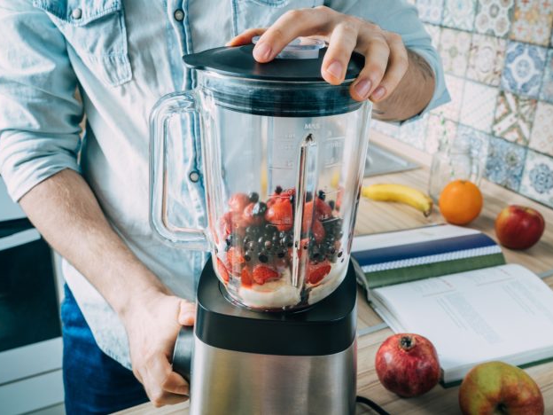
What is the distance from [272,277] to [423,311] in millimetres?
412

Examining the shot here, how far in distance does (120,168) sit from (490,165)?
99 centimetres

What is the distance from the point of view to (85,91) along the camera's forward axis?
917 mm

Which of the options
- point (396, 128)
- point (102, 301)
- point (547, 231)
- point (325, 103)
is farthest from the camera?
point (396, 128)

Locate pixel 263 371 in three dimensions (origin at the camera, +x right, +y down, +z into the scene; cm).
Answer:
(-1, 16, 53)

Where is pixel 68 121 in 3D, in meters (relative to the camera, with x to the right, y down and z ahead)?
(-0.35, -0.15, 0.92)

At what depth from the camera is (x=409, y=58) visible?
2.94 feet

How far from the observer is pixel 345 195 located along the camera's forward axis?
0.59m

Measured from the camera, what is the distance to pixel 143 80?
860 mm

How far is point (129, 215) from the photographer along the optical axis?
0.93 meters

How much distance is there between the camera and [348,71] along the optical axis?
0.48 meters

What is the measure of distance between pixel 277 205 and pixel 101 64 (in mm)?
464

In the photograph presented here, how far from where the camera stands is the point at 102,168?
94 centimetres

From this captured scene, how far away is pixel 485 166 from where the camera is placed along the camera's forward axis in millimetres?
1470

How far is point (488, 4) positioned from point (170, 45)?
3.01ft

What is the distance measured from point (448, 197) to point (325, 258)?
715 millimetres

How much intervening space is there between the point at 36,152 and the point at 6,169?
2.3 inches

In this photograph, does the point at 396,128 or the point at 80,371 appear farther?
the point at 396,128

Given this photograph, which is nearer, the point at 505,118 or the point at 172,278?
the point at 172,278

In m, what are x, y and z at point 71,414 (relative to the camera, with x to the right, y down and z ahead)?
(-0.40, 0.41, 1.07)

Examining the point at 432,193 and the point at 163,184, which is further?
the point at 432,193

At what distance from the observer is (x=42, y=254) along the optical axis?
1.55 meters

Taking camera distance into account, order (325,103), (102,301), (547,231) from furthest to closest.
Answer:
(547,231) > (102,301) > (325,103)
